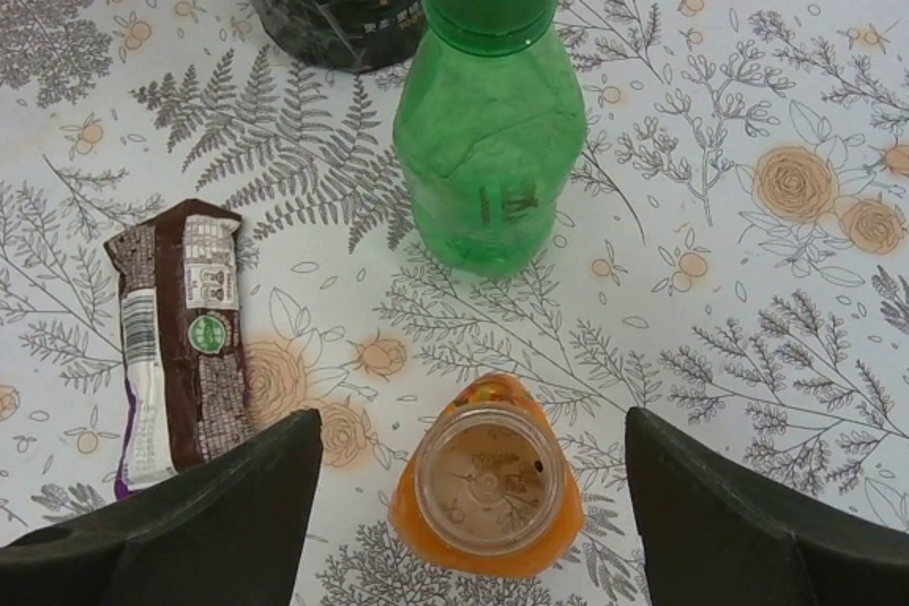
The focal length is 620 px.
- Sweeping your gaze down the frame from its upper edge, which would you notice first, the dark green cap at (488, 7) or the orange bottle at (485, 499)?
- the dark green cap
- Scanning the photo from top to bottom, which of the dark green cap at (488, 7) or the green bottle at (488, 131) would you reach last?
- the green bottle
